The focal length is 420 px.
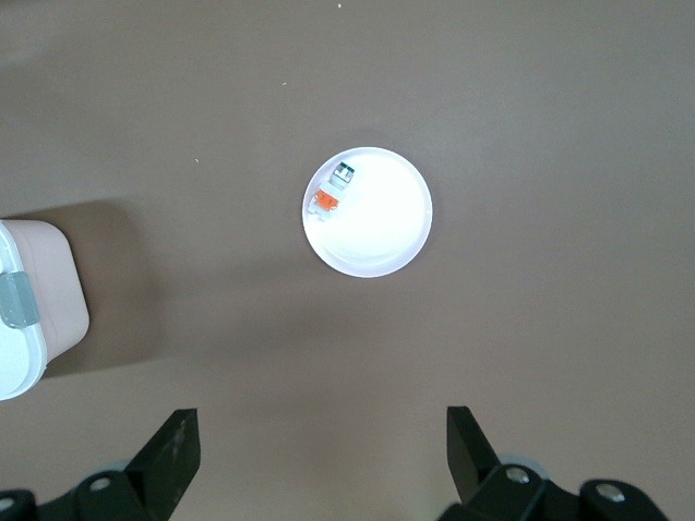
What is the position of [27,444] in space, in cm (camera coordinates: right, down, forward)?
(-52.5, 30.2, 69.1)

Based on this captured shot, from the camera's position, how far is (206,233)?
62.8cm

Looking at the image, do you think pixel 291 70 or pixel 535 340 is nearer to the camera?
pixel 291 70

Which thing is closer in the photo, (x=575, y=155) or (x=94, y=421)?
(x=575, y=155)

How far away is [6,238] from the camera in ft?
1.61

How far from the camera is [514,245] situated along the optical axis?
614mm

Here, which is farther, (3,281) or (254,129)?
(254,129)

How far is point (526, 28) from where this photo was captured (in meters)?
0.57

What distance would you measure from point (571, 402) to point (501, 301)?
19.9cm

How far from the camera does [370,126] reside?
0.60 m

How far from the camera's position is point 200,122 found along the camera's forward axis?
1.984 feet

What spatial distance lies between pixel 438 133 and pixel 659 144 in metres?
0.31

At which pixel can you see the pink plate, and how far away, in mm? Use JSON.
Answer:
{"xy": [397, 232], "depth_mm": 611}

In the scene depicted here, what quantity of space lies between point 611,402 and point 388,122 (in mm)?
545

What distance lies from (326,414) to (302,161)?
390 millimetres

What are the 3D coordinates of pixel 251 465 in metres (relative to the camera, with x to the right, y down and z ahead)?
(-0.156, 0.334, 0.682)

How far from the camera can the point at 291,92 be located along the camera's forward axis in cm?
59.4

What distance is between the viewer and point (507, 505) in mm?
93
